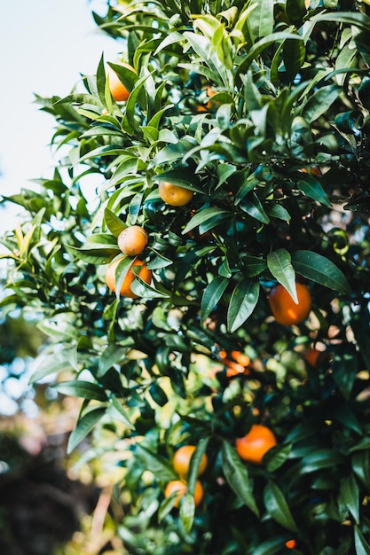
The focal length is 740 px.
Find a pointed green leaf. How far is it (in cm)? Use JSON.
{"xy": [238, 476], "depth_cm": 99.4}
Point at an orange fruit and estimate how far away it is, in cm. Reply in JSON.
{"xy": [128, 277], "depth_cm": 87.9}
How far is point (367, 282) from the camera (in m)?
1.037
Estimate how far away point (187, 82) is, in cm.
103.0
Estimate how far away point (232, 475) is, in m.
0.999
